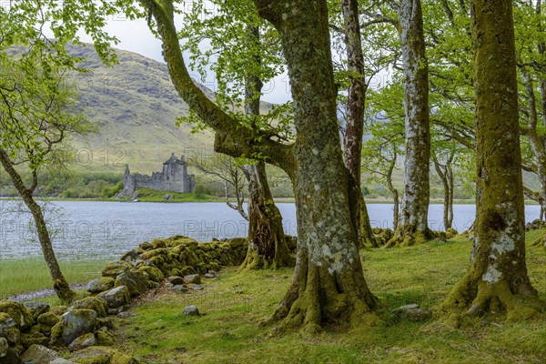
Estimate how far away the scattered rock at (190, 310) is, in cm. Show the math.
Edges: (182, 311), (199, 311)
Actual span ≈ 34.6 cm
Span in pixels = 199 − 182 = 17 px
Focal length ≈ 390 px
Depth = focal length × actual span ÷ span in pixels = 390 × 34.6 ÷ 17 = 793.8 cm
